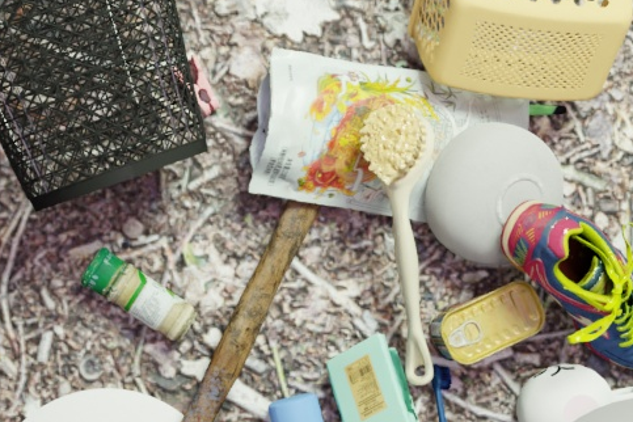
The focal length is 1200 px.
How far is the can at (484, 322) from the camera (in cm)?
114.5
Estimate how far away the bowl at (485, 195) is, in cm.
111.9
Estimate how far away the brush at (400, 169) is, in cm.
110.4
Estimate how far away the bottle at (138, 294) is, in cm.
112.2
